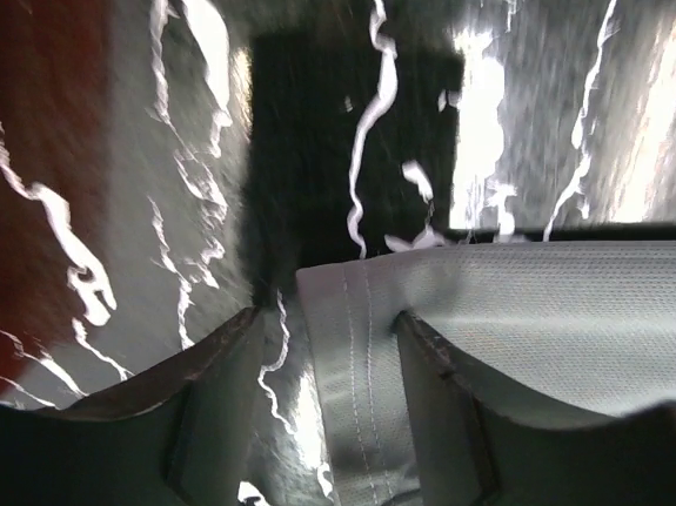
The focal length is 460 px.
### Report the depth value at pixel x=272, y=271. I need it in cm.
Close to 14.6 centimetres.

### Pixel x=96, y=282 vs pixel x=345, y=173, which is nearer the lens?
I'd say pixel x=345, y=173.

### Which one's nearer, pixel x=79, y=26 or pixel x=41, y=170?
I'd say pixel x=79, y=26.

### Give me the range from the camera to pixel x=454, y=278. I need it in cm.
It's 14.1 centimetres away.

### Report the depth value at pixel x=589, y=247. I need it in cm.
It's about 13.4 centimetres away.

